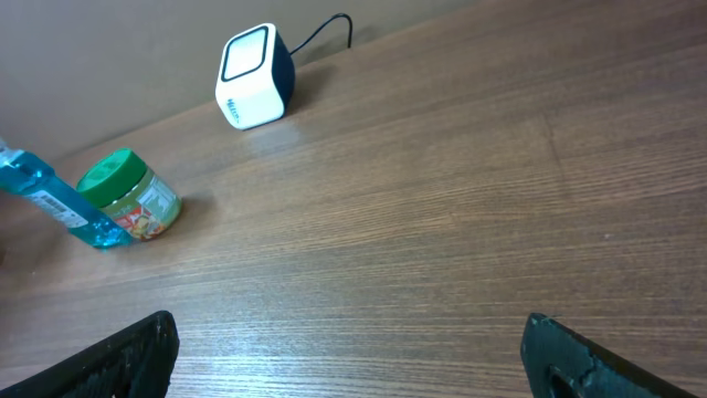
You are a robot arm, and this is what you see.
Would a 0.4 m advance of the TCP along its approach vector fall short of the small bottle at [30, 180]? no
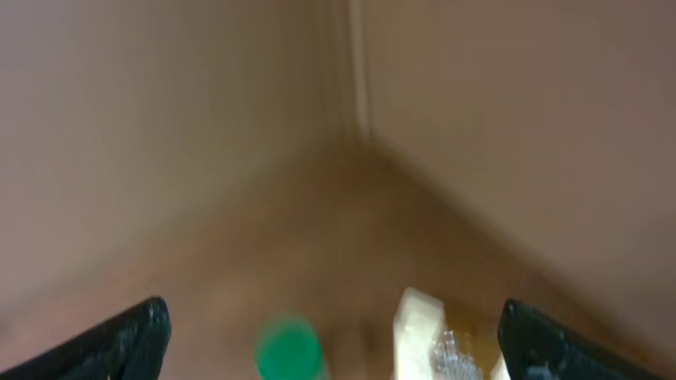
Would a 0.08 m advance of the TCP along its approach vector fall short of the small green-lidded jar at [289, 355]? yes
